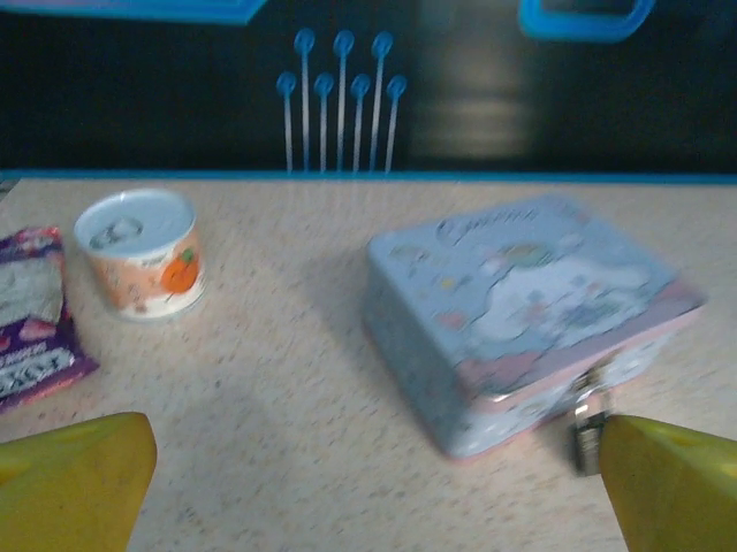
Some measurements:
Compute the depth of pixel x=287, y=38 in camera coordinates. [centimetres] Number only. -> 41.8
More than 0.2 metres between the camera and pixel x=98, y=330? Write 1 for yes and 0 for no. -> 1
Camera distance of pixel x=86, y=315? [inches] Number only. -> 12.5
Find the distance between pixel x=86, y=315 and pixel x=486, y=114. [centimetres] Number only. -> 42.6
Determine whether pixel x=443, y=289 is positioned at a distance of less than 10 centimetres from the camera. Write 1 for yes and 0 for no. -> 0
